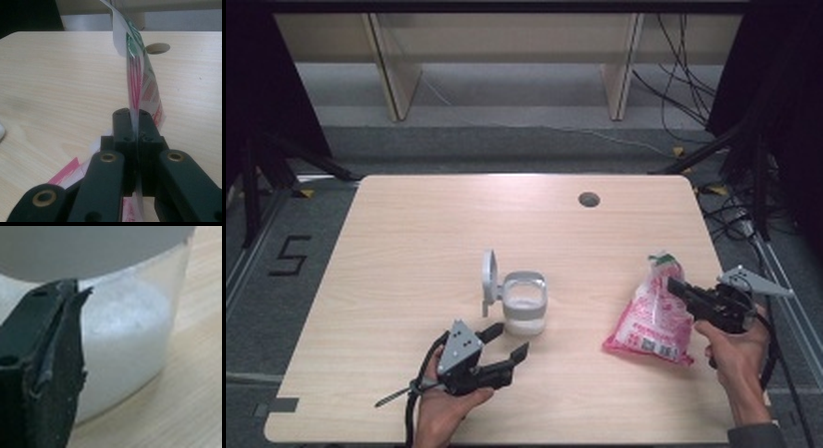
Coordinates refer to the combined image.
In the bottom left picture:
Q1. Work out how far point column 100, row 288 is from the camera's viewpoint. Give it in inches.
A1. 5.4 in

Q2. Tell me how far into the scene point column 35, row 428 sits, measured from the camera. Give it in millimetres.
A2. 75 mm

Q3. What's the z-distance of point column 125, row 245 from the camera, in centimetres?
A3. 12.7 cm

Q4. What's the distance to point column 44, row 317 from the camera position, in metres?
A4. 0.086 m

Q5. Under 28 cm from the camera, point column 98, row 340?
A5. yes

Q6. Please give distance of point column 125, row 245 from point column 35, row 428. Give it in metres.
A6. 0.065 m

